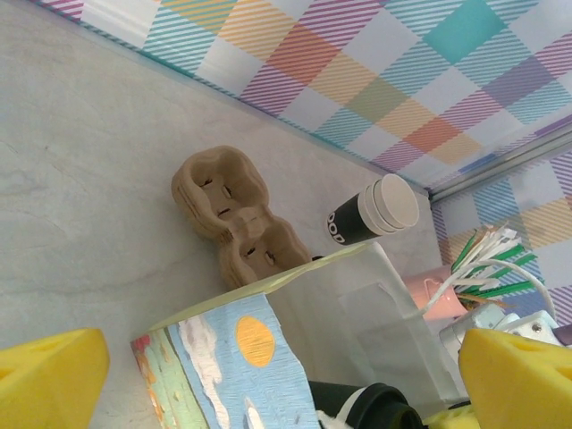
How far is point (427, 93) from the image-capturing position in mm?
641

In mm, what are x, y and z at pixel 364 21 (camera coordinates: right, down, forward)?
(123, -286, 514)

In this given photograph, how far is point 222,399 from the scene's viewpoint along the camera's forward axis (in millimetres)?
252

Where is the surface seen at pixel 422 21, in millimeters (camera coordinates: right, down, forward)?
(210, -287, 515)

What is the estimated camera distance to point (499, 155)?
81.3 cm

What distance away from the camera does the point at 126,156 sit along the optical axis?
45.9cm

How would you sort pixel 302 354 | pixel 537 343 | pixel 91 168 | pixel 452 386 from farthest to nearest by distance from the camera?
pixel 91 168, pixel 302 354, pixel 452 386, pixel 537 343

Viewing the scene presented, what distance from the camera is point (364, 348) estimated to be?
11.49 inches

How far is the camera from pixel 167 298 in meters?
0.421

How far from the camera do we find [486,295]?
0.620m

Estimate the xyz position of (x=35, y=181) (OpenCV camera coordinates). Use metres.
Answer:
(-0.272, -0.037, 0.384)

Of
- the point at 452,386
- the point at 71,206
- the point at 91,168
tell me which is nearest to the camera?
the point at 452,386

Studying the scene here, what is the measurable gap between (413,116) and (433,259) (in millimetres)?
329

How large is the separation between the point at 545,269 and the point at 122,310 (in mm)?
791

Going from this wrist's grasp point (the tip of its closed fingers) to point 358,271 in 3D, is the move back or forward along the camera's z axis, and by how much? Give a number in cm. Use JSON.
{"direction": "forward", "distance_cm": 18.8}

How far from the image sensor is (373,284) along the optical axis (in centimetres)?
27.6

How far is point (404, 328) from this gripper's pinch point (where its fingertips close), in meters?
0.207

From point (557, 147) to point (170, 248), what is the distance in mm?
798

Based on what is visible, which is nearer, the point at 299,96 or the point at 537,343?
the point at 537,343

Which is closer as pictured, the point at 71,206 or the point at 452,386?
the point at 452,386

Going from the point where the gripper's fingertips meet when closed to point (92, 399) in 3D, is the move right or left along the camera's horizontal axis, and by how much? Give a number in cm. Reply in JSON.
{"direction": "left", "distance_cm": 4.8}

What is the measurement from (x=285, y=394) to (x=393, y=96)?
590 mm

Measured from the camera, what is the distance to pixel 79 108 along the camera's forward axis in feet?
1.460

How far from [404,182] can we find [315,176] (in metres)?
0.171

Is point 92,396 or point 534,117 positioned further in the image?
point 534,117

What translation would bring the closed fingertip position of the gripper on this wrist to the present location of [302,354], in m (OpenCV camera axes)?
(0.021, 0.105, 0.261)

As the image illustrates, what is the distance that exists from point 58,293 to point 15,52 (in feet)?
0.997
